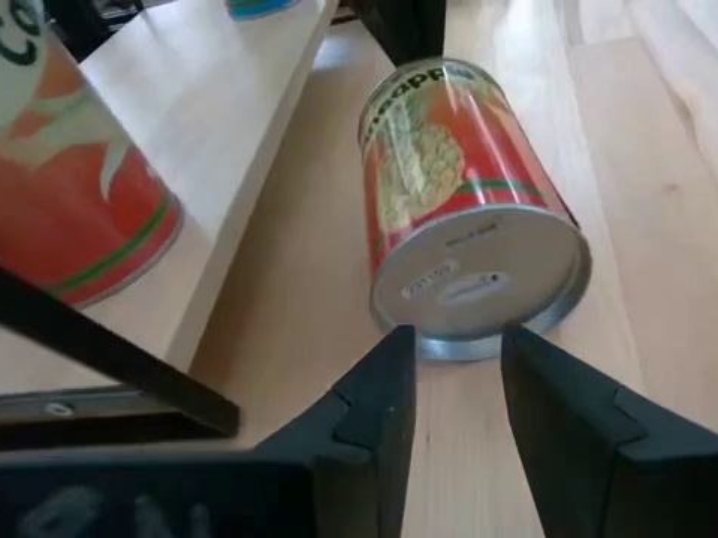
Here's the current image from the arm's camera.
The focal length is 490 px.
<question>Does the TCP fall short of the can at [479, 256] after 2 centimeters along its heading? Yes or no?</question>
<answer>yes</answer>
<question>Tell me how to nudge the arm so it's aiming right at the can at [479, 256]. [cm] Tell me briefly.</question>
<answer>Needs 0.6 centimeters to the right and 0.7 centimeters up to point at the can at [479, 256].</answer>
